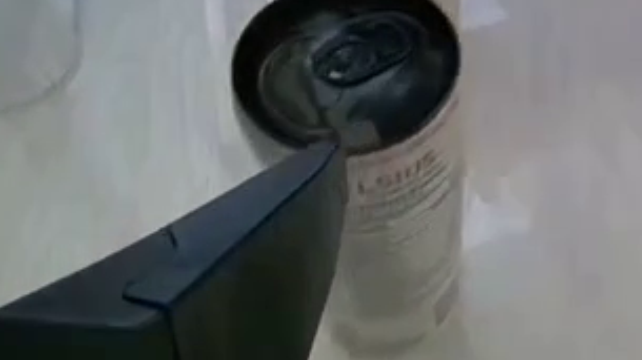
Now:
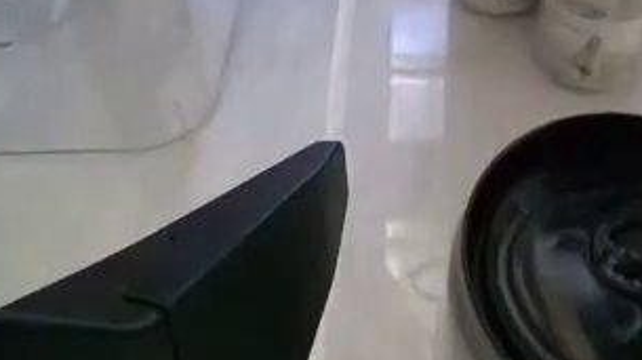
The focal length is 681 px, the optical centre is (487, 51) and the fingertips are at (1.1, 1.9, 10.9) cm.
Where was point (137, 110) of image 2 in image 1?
[5, 74]
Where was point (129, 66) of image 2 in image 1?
out of view
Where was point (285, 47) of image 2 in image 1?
out of view
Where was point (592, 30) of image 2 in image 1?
out of view
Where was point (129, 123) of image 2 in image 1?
out of view
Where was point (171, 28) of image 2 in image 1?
out of view
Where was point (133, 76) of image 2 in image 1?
out of view
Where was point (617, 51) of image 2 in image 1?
out of view
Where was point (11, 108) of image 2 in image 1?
out of view
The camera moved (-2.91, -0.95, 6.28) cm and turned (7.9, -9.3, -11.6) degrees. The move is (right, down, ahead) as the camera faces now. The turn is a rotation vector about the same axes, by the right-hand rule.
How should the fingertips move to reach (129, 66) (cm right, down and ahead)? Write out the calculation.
In image 1: out of view, so can't triangulate
Depth ≈ 26.1 cm
Right of the camera ≈ -13.9 cm
Down from the camera ≈ 0.6 cm
From the fingertips = (right, down, depth) - fingertips = (-13.9, 0.6, 26.1) - (1.1, 1.9, 10.9) = (-15.0, -1.3, 15.2) cm
Between the fingers? no
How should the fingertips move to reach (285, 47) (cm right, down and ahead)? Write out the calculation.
In image 1: out of view, so can't triangulate
Depth ≈ 35.1 cm
Right of the camera = (x - centre x) · depth / focal length = (285 - 487) · 35.1 / 681 = -10.4 cm
Down from the camera = (y - centre y) · depth / focal length = (47 - 51) · 35.1 / 681 = -0.2 cm
From the fingertips = (right, down, depth) - fingertips = (-10.4, -0.2, 35.1) - (1.1, 1.9, 10.9) = (-11.5, -2.1, 24.2) cm
Between the fingers? no
